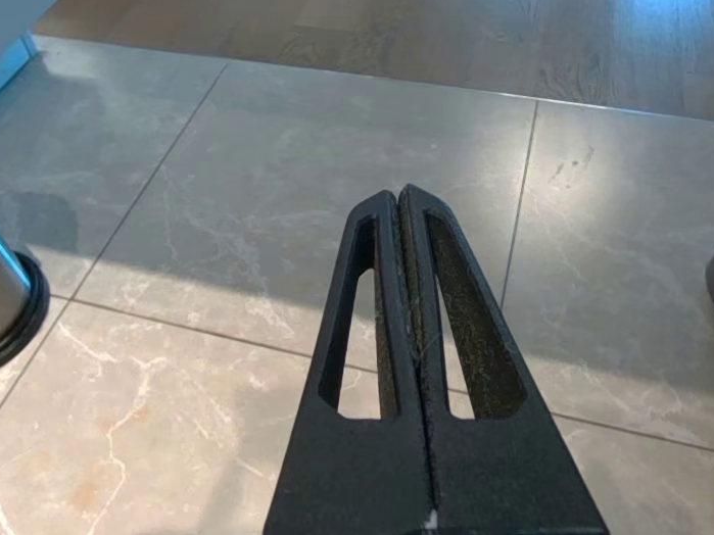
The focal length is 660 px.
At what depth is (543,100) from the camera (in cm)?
114.6

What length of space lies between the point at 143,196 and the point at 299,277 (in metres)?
0.316

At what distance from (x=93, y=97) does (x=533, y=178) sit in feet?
2.686

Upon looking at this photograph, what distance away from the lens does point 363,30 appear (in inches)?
51.16

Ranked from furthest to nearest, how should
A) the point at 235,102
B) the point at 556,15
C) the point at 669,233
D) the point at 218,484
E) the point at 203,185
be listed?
the point at 556,15 → the point at 235,102 → the point at 203,185 → the point at 669,233 → the point at 218,484

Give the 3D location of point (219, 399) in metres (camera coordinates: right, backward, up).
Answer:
(-0.177, -0.826, -0.168)

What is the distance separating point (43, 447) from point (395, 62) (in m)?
0.882

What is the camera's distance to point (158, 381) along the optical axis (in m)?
0.846

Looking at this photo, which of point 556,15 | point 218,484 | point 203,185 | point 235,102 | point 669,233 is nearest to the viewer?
point 218,484

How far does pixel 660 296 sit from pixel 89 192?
0.886 meters

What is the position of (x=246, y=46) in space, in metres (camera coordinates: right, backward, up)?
(-0.225, -1.280, 0.443)

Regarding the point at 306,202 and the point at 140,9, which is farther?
the point at 140,9

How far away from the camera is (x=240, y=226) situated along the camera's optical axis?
3.275 feet

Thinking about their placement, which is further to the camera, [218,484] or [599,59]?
[599,59]

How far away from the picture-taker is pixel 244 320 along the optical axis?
89.6 cm

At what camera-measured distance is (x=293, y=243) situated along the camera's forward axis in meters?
0.975

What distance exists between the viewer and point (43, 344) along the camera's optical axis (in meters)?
0.886

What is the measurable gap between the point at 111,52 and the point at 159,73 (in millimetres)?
138

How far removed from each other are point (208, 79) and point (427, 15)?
0.471 m

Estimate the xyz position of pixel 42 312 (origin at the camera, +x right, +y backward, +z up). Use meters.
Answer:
(-0.450, -0.912, -0.065)

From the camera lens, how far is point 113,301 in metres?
0.925

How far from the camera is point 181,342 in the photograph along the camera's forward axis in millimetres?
878

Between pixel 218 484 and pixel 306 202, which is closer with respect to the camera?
pixel 218 484
